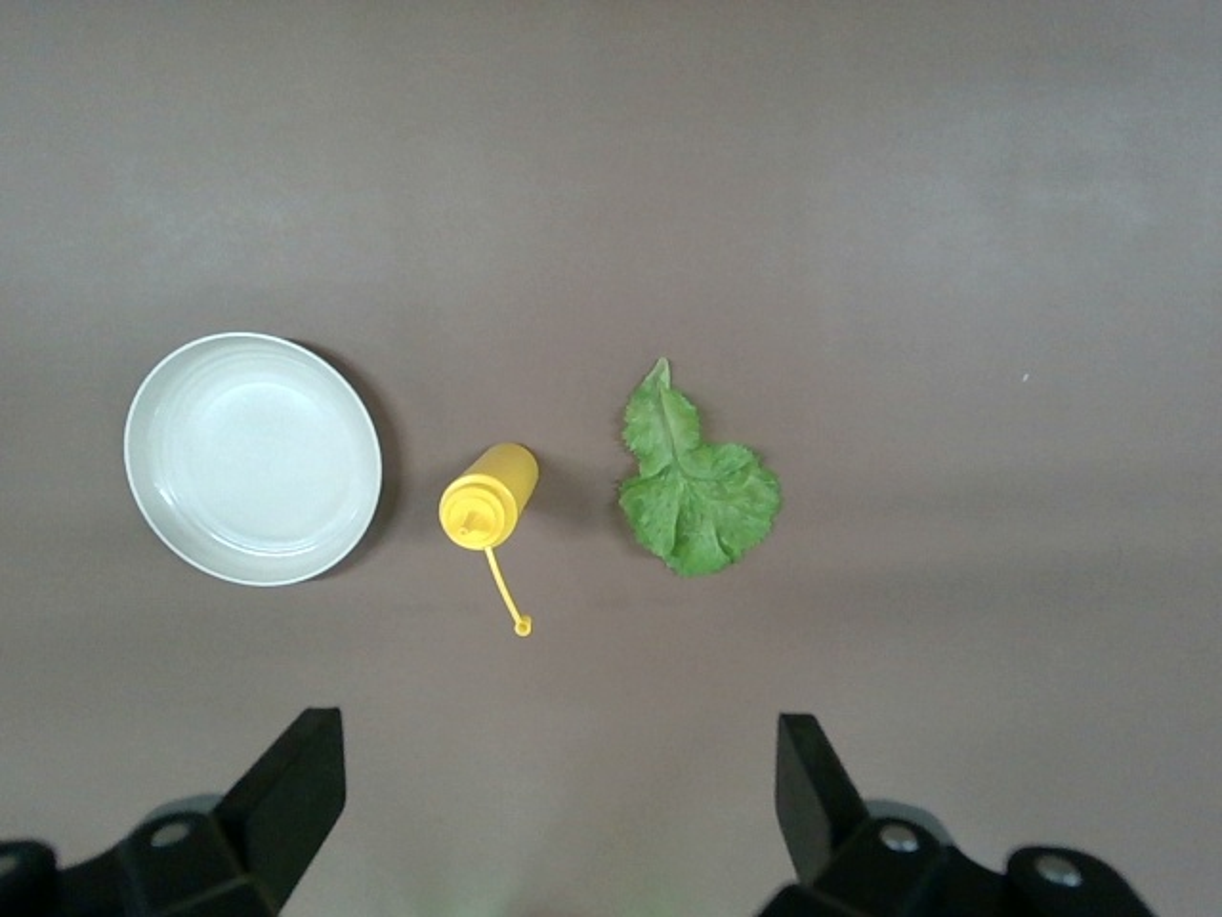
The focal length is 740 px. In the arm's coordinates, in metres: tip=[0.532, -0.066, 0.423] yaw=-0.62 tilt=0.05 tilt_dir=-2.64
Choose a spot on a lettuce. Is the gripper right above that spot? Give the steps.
Lettuce: pixel (697, 490)
Spot straight below the gripper: (607, 451)
Error right in the image ≈ 0.070 m
Error up in the image ≈ -0.027 m
Image right, in the arm's axes = (cos(yaw), sin(yaw)) = (cos(-0.62), sin(-0.62)) = (0.814, -0.581)
Image up, in the arm's axes = (-sin(yaw), cos(yaw)) = (0.581, 0.814)
Move = error right · image right + error up · image up = 0.070 · (0.814, -0.581) + (-0.027) · (0.581, 0.814) = (0.041, -0.063) m
New position = tip + move = (0.532, -0.066) + (0.041, -0.063) = (0.573, -0.129) m
Length of the move = √(0.041² + (-0.063)²) = 0.075 m
Lined up (within 0.02 m)? 0.075 ≥ 0.02, so no
